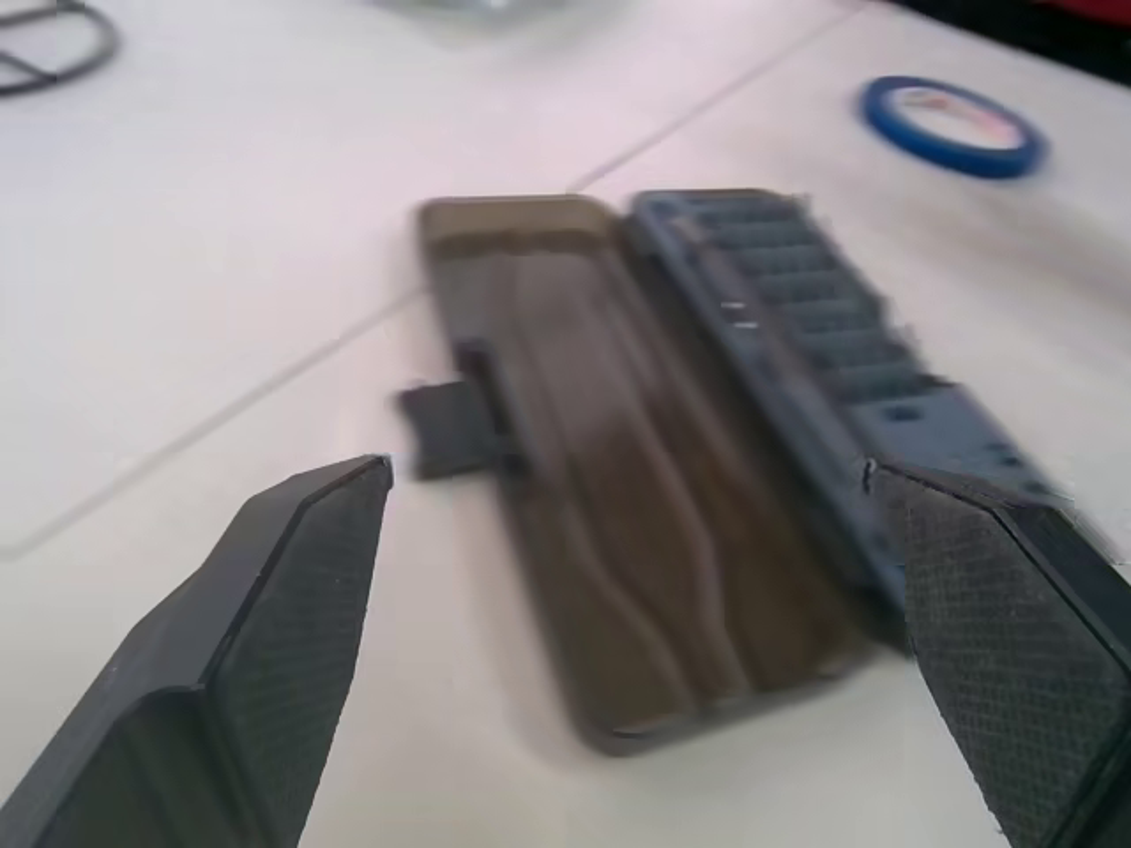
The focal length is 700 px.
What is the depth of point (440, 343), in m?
0.234
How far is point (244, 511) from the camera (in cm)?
7.6
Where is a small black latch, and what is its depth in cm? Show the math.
Position in the image: (453, 430)
Endpoints: (414, 438), (488, 418)
Span in the image = sqrt((488 - 414)**2 + (438 - 418)**2) = 77 px
Physical span ~ 2.2 cm
Depth = focal length * physical span / span in the image = 700 * 2.2 / 77 = 20.0 cm
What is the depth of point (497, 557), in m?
0.184
